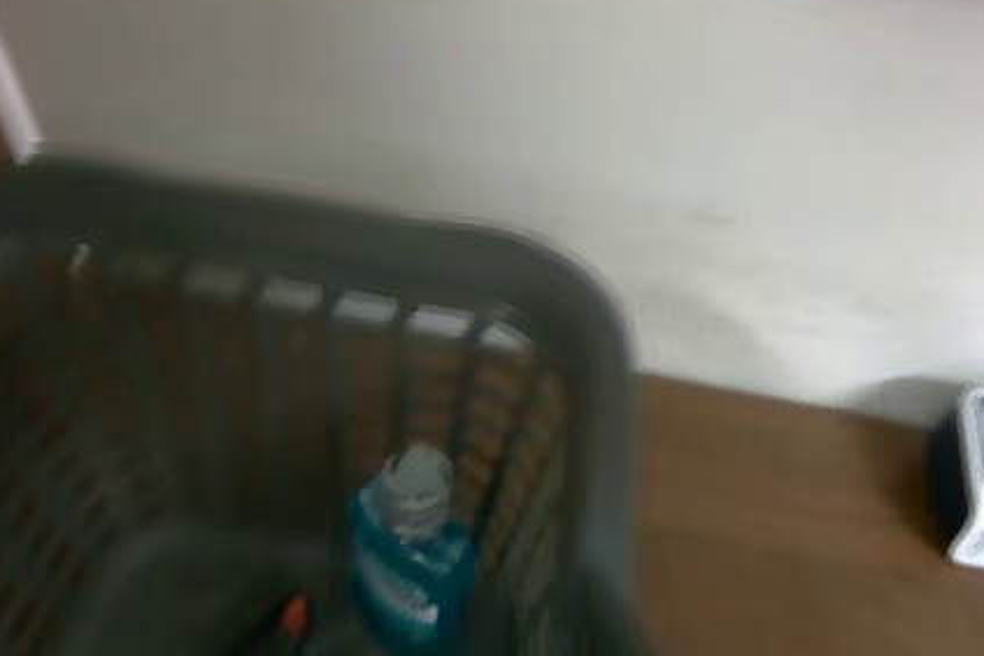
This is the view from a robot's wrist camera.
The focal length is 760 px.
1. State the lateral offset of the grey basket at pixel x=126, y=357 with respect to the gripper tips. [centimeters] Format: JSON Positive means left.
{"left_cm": 21.7}
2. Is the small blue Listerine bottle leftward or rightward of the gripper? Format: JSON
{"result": "left"}
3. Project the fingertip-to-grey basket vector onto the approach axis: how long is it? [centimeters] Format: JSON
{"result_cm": 26.8}
